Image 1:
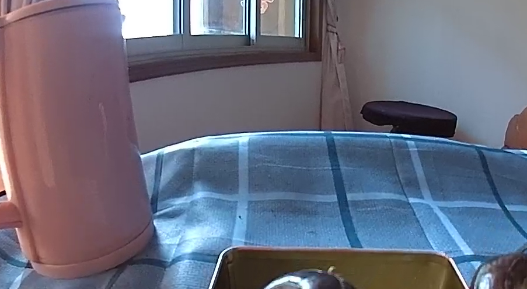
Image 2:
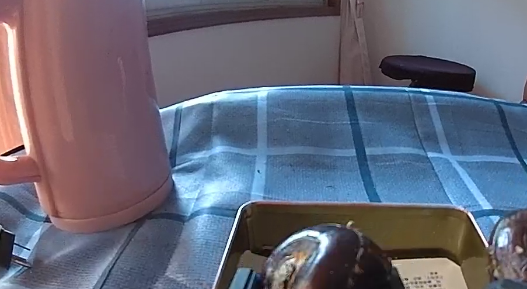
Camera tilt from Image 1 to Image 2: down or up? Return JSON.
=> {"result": "down"}
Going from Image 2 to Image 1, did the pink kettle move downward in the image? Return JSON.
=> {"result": "yes"}
